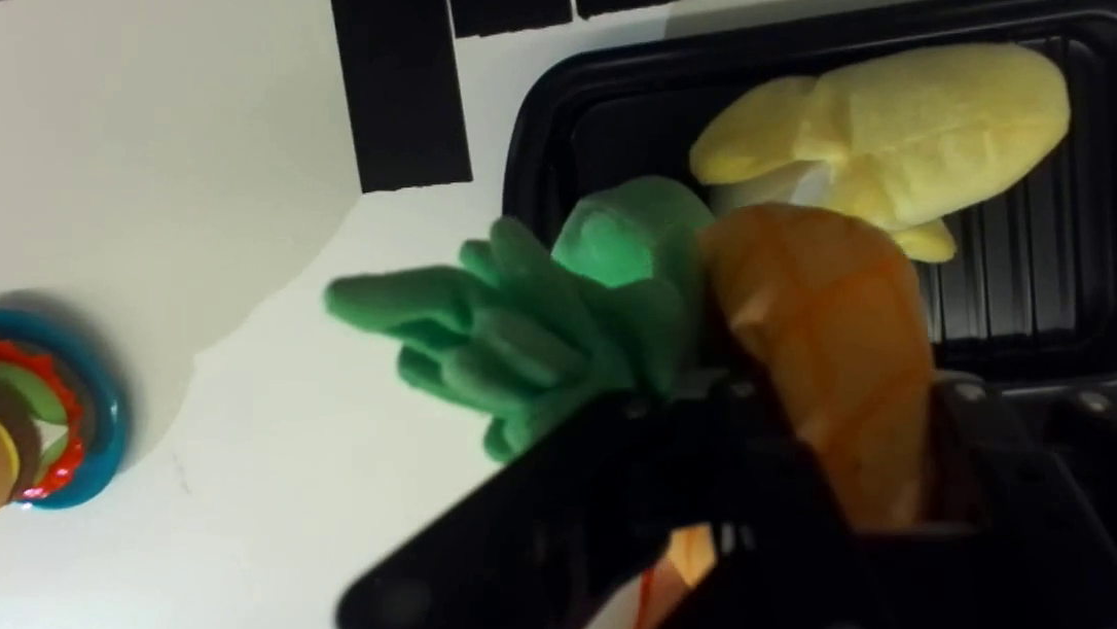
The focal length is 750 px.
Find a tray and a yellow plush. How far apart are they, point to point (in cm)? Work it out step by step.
Tray: pixel (1071, 290), depth ≈ 29.3 cm
Yellow plush: pixel (892, 141), depth ≈ 24.7 cm
Offset in the image plane ≈ 9.8 cm
Depth offset = 29.3 − 24.7 = 4.6 cm
Straight-line distance = √(offset in the image plane² + depth offset²) = √(9.8² + 4.6²) = 10.8 cm
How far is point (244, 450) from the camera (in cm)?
35.4
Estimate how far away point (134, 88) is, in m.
0.338
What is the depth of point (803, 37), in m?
0.269
